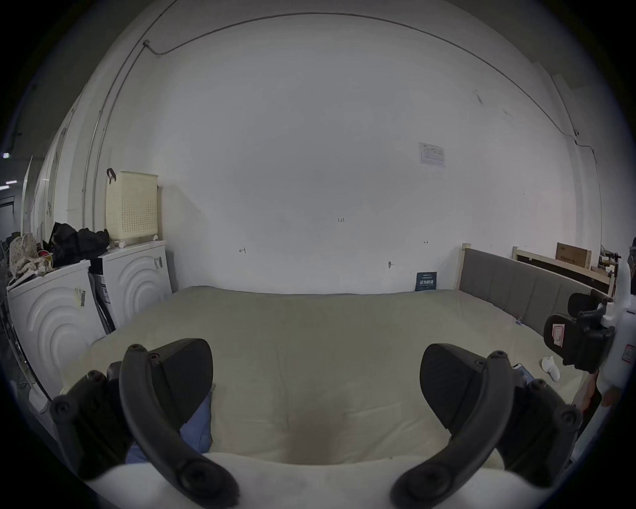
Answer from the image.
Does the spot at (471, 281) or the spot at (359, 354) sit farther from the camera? the spot at (471, 281)
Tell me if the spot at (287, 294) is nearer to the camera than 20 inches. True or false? false
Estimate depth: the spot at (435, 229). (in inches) around 45.7 inches
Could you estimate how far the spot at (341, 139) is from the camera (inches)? around 41.4 inches
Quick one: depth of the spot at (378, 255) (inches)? around 46.9 inches
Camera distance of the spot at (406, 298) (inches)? around 42.1 inches
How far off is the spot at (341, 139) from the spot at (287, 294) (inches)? around 41.5 inches
